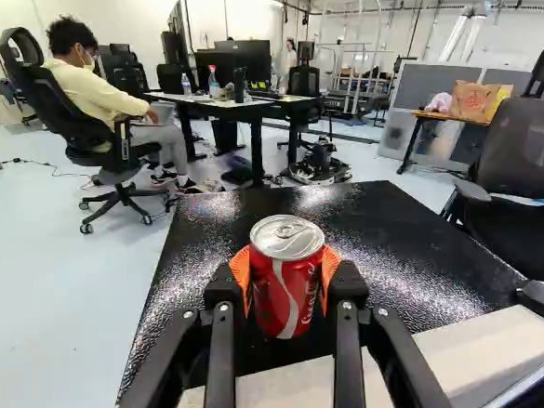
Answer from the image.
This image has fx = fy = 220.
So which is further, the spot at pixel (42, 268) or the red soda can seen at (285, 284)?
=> the spot at pixel (42, 268)
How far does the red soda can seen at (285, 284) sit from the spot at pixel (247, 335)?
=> 3.3 inches
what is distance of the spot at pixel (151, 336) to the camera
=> 7.9 inches
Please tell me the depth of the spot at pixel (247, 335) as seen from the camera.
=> 8.0 inches
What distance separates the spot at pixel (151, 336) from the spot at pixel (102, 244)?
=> 65.3 inches
